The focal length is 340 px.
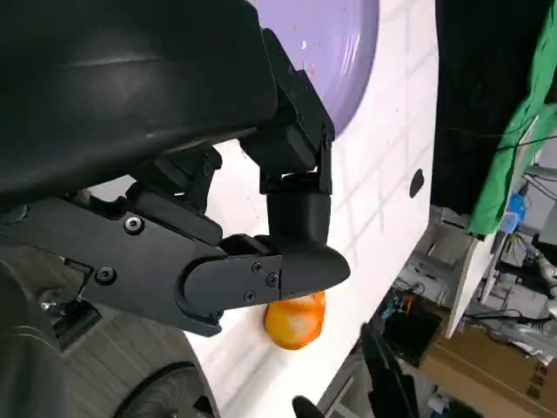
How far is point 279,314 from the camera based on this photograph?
1.231 feet

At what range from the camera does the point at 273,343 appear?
1.411 feet
